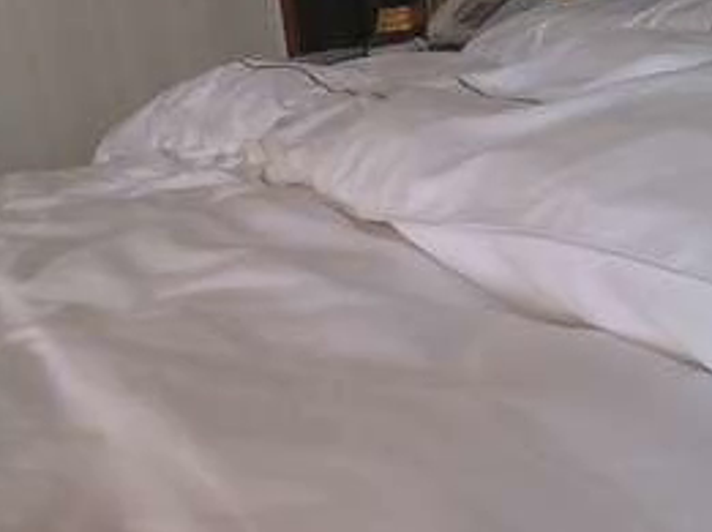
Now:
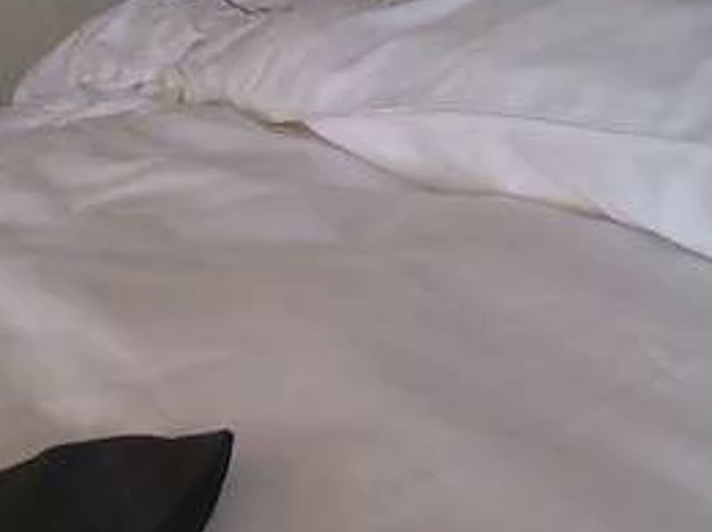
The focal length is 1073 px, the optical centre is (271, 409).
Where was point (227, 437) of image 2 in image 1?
out of view
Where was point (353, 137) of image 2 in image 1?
[441, 247]
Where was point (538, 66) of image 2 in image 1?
[640, 204]
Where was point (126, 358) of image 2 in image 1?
[213, 484]
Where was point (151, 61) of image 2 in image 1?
[234, 134]
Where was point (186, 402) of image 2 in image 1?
out of view
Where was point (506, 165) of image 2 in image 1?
[601, 300]
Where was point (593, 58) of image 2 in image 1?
[697, 203]
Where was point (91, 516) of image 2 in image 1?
out of view
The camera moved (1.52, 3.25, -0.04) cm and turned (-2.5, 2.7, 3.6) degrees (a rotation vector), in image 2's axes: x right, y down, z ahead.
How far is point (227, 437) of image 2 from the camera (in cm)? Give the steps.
Match in image 1: out of view, so can't triangulate
Depth ≈ 30.3 cm
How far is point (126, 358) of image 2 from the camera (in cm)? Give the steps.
Match in image 1: (213, 484)
Lens distortion: small
With the camera's turn undone = (213, 484) rotated by (2.5, -2.7, -3.6) degrees = (166, 442)
Parallax in y = 442 − 358 = 84 px
Pixels from centre = 442 − 409 = 33 px
Depth = (focal length × move down − pixels from centre × move ahead) ÷ parallax = (1073 × 3.25 − 33 × (-0.04)) ÷ 84 = (3487.25 − (-1.32)) ÷ 84 = 3488.57 ÷ 84 = 41.5 cm
